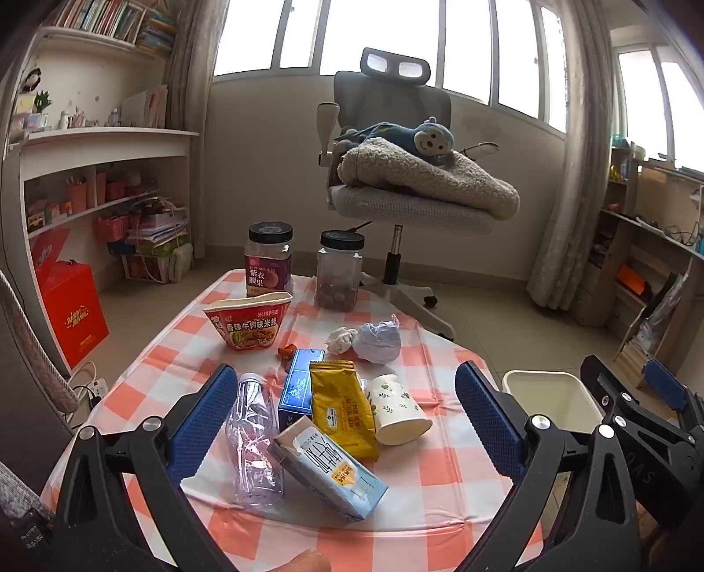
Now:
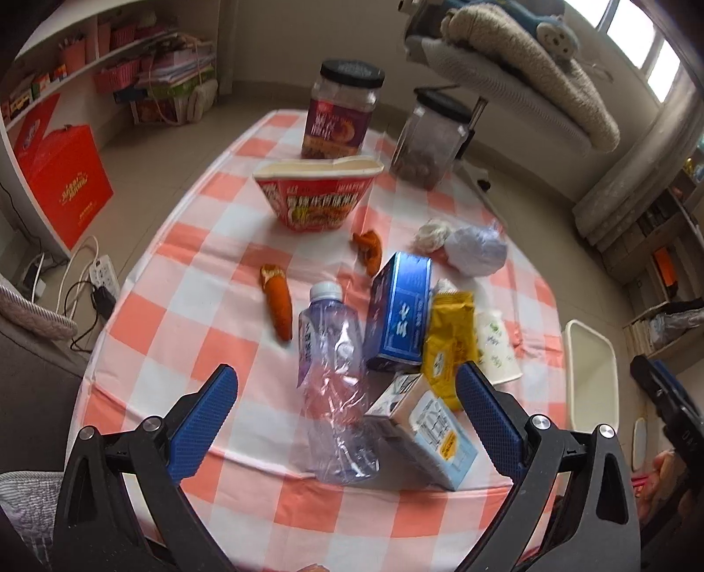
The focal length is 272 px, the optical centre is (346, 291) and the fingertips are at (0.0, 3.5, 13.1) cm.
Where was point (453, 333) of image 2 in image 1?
[339, 393]
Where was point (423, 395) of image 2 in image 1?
[306, 429]
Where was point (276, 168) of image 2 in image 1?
[217, 304]
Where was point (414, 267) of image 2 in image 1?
[309, 355]
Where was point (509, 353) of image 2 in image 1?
[402, 402]
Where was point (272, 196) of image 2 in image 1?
[218, 325]
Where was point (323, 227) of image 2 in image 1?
[255, 345]
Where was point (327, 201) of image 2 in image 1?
[253, 325]
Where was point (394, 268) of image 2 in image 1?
[294, 357]
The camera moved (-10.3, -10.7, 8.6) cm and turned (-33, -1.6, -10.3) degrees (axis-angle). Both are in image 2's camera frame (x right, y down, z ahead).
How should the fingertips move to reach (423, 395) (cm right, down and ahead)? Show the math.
Match in image 1: (306, 429)
Lens distortion: large, but it has little effect on this depth
With the camera's turn undone = (306, 429) rotated by (33, 1.6, 10.3) degrees = (309, 255)
Parallax in y = 255 − 395 = -140 px
Pixels from centre = 255 − 291 = -36 px
Depth = (focal length × move down − pixels from centre × move ahead) / parallax = (272 × (-10.7) − (-36) × 8.6) / (-140) = (-2910.4 − (-309.6)) / (-140) = -2600.8 / (-140) = 18.6 cm
Right of the camera ≈ 5.7 cm
Down from the camera ≈ 7.8 cm
Offset = (right, down, depth) − fingertips = (5.7, 7.8, 18.6) − (0.0, 3.5, 13.1) = (5.7, 4.3, 5.5) cm
Between the fingers? no
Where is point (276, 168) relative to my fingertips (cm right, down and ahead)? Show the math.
Match in image 1: (217, 304)
Lens distortion: too large to triangulate
Depth ≈ 26.0 cm
Right of the camera ≈ -7.5 cm
Down from the camera ≈ -13.0 cm
Offset = (right, down, depth) − fingertips = (-7.5, -13.0, 26.0) − (0.0, 3.5, 13.1) = (-7.5, -16.5, 12.9) cm
Between the fingers? no
